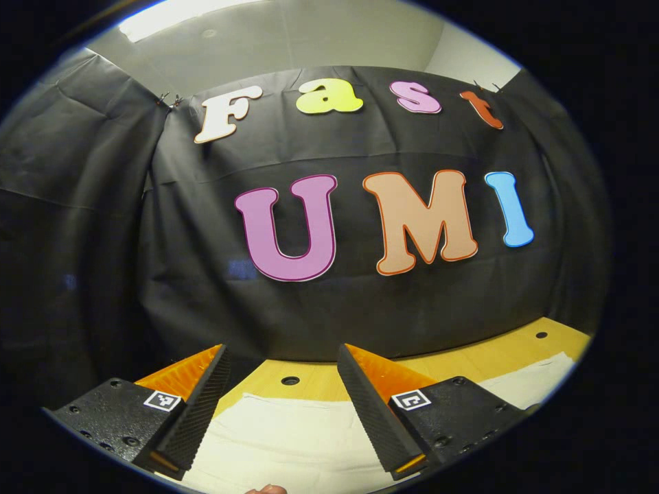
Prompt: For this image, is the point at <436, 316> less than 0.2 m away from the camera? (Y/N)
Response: N

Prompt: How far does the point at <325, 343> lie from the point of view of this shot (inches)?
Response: roughly 23.3 in

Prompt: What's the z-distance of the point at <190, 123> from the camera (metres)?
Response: roughly 0.611 m

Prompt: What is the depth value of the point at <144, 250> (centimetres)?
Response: roughly 56.8 cm

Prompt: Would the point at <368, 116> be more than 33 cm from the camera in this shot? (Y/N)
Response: Y

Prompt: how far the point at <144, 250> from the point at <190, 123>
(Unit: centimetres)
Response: roughly 59.8 cm

